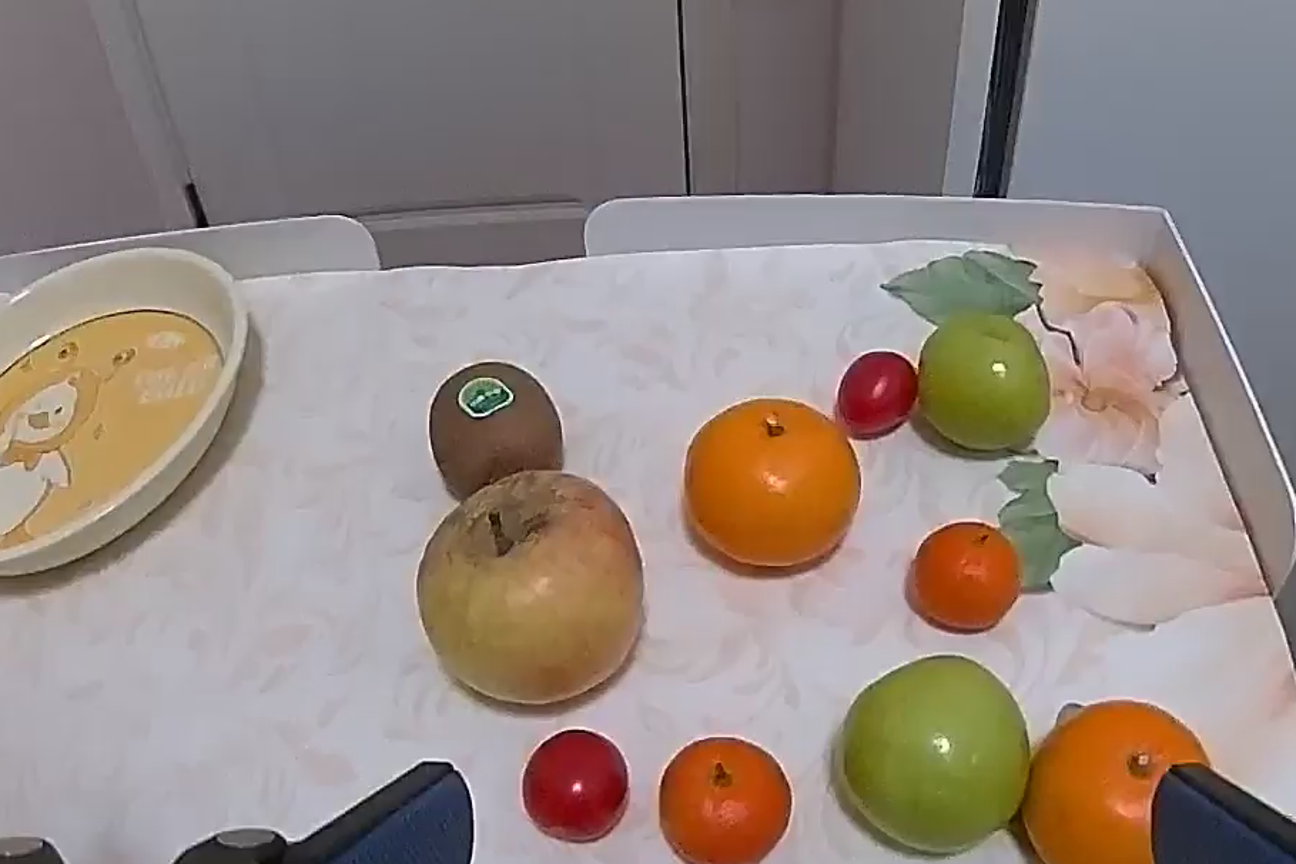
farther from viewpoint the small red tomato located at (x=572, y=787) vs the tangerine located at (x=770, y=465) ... The tangerine.
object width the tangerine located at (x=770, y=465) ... 0.06 meters.
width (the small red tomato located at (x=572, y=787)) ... 0.03 meters.
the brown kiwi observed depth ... 0.37 meters.
